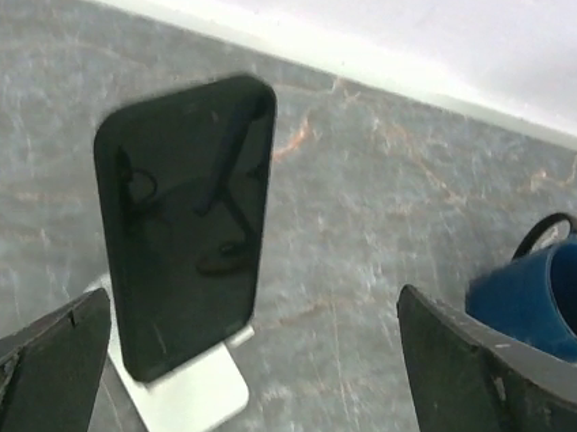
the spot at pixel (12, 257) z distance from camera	0.309 metres
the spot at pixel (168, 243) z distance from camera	0.217 metres
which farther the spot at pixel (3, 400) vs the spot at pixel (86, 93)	the spot at pixel (86, 93)
